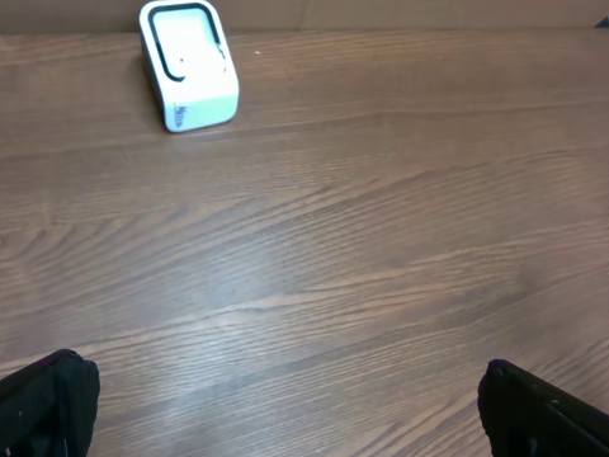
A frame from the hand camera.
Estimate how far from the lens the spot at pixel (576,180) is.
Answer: approximately 0.679 m
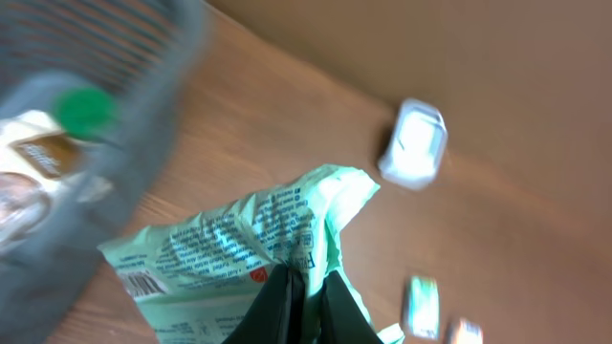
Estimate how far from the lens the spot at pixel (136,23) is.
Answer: approximately 0.329 m
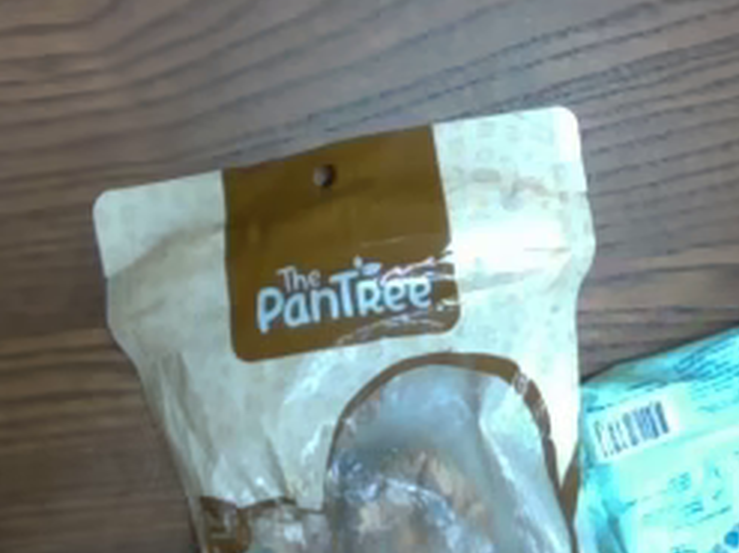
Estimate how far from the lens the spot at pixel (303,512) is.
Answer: approximately 0.293 m
